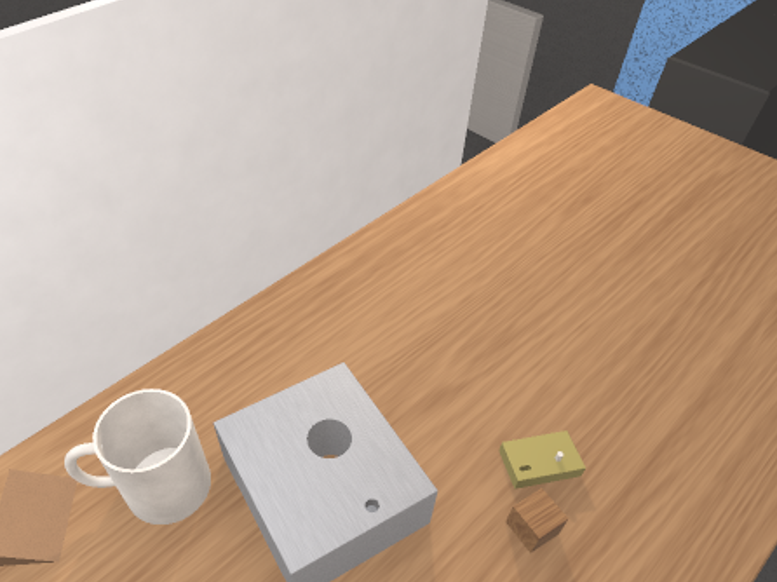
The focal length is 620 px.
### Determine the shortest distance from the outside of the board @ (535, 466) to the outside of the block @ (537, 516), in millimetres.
18 mm

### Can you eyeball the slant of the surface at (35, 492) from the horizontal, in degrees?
26°

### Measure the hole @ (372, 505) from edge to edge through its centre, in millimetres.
12 mm

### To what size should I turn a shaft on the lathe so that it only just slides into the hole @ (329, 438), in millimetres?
41 mm

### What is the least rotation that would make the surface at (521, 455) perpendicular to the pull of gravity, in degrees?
0°

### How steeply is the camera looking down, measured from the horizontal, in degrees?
46°

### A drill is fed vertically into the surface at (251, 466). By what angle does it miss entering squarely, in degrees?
0°

